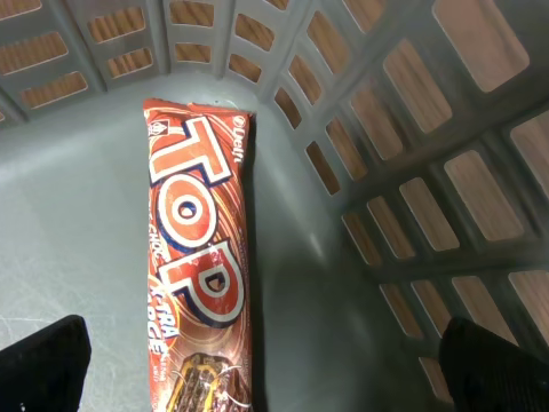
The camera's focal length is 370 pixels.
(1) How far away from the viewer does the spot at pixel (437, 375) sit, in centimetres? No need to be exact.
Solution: 16 centimetres
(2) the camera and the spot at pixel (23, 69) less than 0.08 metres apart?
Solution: no
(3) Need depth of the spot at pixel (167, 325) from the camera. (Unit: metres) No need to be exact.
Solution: 0.15 metres
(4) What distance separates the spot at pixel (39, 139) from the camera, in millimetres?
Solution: 162 millimetres
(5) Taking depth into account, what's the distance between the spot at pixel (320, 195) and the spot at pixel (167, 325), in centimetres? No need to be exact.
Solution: 9 centimetres
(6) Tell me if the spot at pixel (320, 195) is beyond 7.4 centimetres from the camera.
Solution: yes
